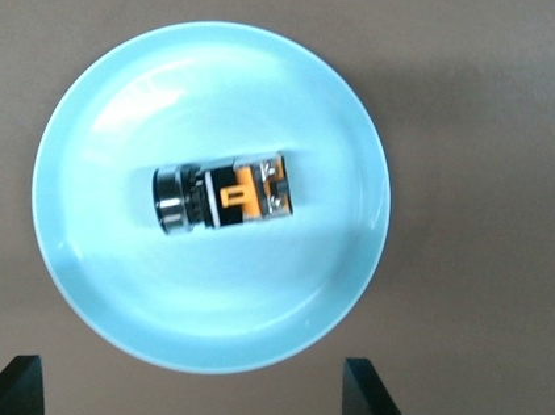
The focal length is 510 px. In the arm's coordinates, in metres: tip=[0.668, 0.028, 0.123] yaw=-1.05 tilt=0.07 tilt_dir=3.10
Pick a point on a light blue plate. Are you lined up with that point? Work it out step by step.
Light blue plate: pixel (225, 300)
Spot straight below the gripper: (214, 273)
Gap right in the image ≈ 0.006 m
Gap up in the image ≈ -0.016 m
Image right, in the arm's axes = (cos(yaw), sin(yaw)) = (cos(-1.05), sin(-1.05)) = (0.498, -0.867)
Image up, in the arm's axes = (-sin(yaw), cos(yaw)) = (0.867, 0.498)
Move = gap right × image right + gap up × image up = 0.006 × (0.498, -0.867) + (-0.016) × (0.867, 0.498) = (-0.011, -0.013) m
Target = tip + move = (0.668, 0.028) + (-0.011, -0.013) = (0.657, 0.015) m
Distance to move = √((-0.011)² + (-0.013)²) = 0.017 m
Lined up (within 0.02 m)? 0.017 < 0.02, so yes
